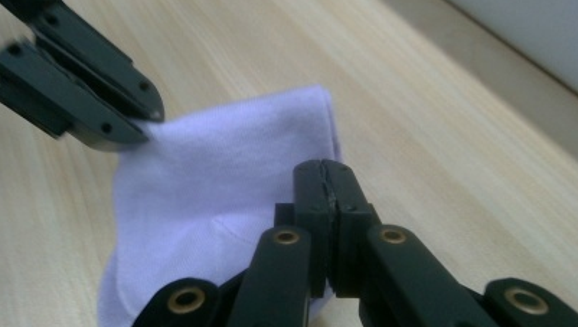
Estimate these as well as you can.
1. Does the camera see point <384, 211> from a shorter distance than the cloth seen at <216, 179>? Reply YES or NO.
NO
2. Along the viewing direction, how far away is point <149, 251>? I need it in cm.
Looks like 10.5 centimeters.
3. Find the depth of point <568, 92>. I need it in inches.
Around 6.0 inches.
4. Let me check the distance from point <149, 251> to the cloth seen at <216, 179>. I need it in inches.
I get 1.4 inches.
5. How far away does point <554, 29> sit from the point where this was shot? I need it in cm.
Point <554, 29> sits about 14.0 centimeters away.
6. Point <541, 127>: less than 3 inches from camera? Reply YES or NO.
NO
